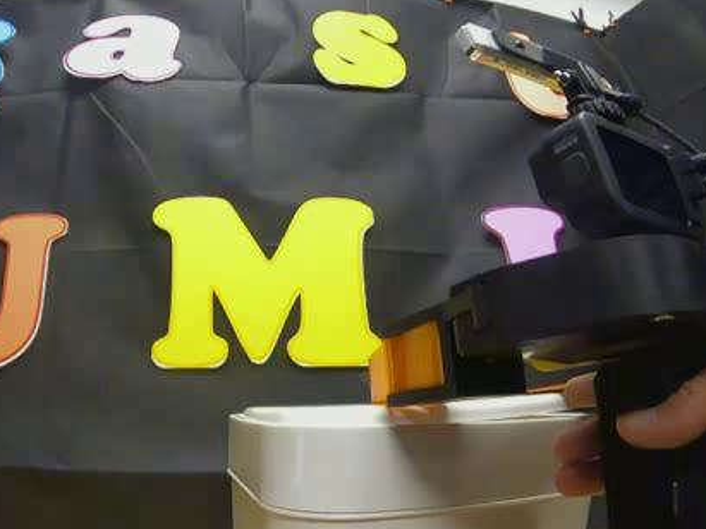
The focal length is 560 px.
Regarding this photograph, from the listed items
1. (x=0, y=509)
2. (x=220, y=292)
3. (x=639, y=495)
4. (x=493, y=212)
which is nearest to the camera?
(x=639, y=495)

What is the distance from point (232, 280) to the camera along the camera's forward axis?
0.76 meters

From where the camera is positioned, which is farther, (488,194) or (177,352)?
(488,194)

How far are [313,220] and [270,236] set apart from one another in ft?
0.24

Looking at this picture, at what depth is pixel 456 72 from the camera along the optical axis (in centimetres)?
104.0

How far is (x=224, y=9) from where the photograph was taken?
0.96m

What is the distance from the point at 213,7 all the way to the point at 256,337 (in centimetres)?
74.2

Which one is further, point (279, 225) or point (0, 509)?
point (279, 225)

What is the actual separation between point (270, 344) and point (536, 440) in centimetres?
55.1

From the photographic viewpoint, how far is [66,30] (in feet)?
2.82

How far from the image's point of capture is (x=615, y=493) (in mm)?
148

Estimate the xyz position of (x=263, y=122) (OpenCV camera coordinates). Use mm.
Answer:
(-131, -268, 874)

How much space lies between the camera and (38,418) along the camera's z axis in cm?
59.3

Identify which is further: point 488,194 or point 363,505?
point 488,194

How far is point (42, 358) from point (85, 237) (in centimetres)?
21.1

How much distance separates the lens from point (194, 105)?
0.85 metres

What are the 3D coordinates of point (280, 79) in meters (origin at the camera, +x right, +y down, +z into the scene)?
(-0.103, -0.374, 0.919)

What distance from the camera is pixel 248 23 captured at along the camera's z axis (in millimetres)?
954

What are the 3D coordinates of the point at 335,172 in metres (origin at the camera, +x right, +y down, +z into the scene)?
(-0.021, -0.168, 0.876)

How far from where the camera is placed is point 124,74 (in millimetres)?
850

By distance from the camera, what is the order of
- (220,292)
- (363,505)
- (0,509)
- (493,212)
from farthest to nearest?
(493,212)
(220,292)
(0,509)
(363,505)

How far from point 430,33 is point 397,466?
110.8 cm

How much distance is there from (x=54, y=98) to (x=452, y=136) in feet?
2.23
